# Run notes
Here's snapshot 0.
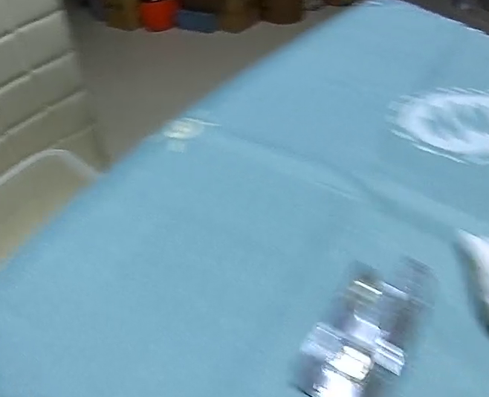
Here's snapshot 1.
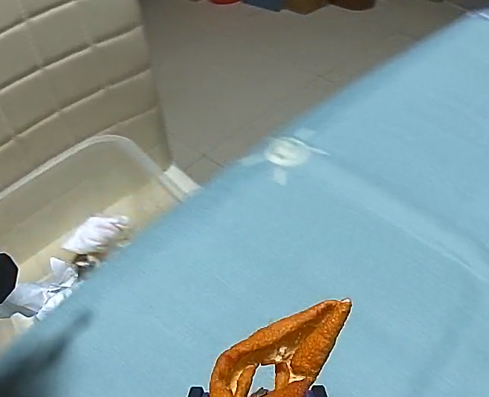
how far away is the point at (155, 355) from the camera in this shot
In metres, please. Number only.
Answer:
0.191
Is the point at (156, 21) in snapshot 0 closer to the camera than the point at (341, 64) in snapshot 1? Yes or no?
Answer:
no
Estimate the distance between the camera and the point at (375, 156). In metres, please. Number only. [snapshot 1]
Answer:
0.267
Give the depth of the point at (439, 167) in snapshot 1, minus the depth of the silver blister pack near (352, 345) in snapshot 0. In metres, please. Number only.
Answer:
0.056
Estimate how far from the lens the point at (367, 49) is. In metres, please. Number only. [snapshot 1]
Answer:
1.847
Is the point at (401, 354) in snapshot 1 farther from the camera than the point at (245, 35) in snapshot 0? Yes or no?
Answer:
no
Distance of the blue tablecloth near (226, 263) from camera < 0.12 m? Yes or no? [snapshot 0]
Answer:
no
